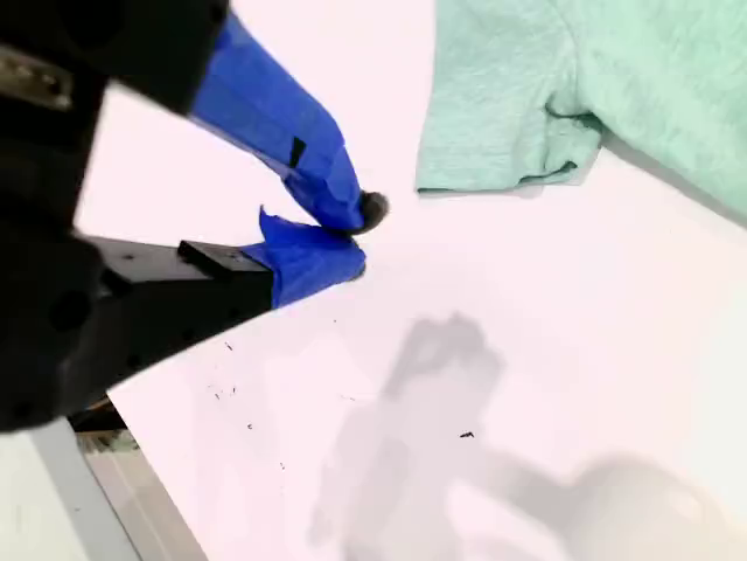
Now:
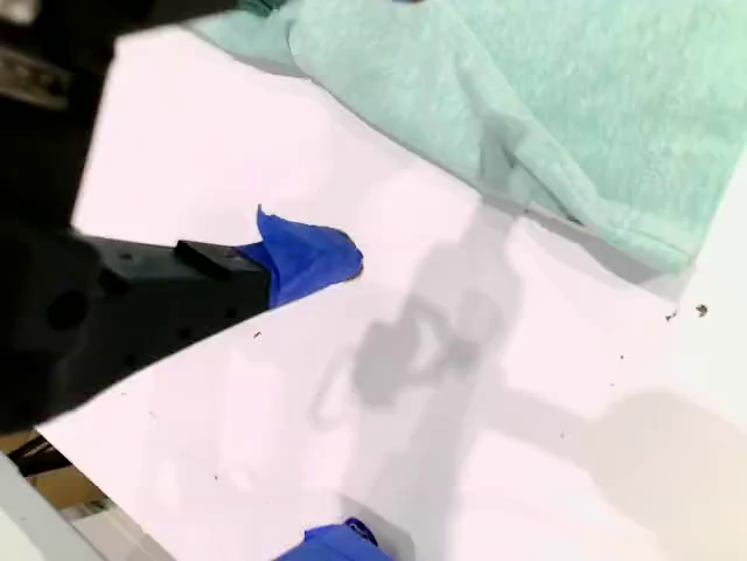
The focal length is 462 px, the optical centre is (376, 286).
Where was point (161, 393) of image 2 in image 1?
[297, 433]
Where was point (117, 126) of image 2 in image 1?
[317, 76]
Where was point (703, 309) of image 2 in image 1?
out of view
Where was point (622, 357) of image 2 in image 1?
out of view
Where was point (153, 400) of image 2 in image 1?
[282, 437]
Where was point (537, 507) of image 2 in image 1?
out of view
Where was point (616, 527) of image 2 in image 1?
out of view
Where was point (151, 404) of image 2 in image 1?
[277, 442]
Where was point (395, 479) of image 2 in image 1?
out of view
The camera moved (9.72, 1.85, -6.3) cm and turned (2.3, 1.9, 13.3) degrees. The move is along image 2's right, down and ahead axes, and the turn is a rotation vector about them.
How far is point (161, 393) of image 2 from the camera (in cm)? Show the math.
Match in image 1: (297, 433)
Lens distortion: small
With the camera's turn undone = (297, 433) rotated by (-2.3, -1.9, -13.3) degrees = (319, 471)
Parallax in x = 319 − 161 = 158 px
Pixels from centre = 319 − 376 = -57 px
Depth = (focal length × move right − pixels from centre × move ahead) / parallax = (462 × 9.72 − (-57) × (-6.3)) / 158 = (4490.64 − 359.1) / 158 = 4131.54 / 158 = 26.1 cm
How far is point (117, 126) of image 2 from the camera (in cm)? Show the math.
Match in image 1: (317, 76)
Lens distortion: small
With the camera's turn undone = (317, 76) rotated by (-2.3, -1.9, -13.3) degrees = (258, 117)
Parallax in x = 258 − 117 = 141 px
Pixels from centre = 258 − 376 = -118 px
Depth = (focal length × move right − pixels from centre × move ahead) / parallax = (462 × 9.72 − (-118) × (-6.3)) / 141 = (4490.64 − 743.4) / 141 = 3747.24 / 141 = 26.6 cm
